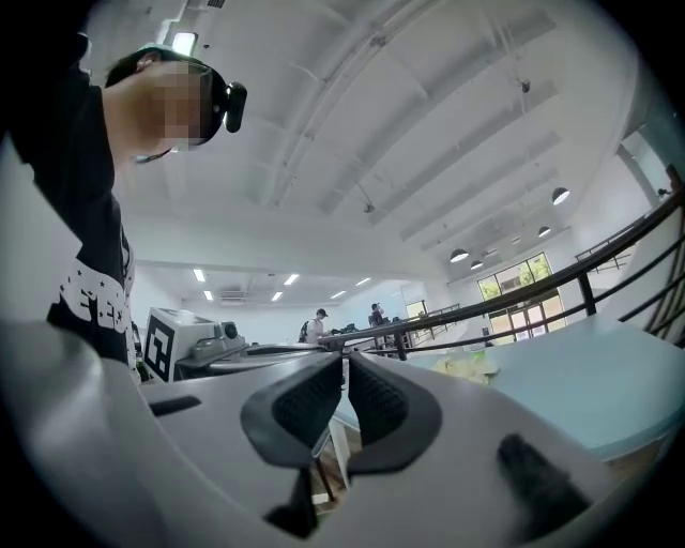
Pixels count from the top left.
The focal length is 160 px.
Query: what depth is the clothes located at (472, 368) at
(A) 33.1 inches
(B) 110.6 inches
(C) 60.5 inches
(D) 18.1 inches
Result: D
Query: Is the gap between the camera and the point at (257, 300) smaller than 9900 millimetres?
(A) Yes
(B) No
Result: A
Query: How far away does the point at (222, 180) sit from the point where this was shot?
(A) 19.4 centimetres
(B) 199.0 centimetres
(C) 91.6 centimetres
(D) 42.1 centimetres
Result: B
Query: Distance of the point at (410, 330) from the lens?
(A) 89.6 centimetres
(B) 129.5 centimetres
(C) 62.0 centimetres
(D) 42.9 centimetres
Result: B
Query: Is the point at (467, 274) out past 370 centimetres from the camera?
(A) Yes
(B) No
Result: A
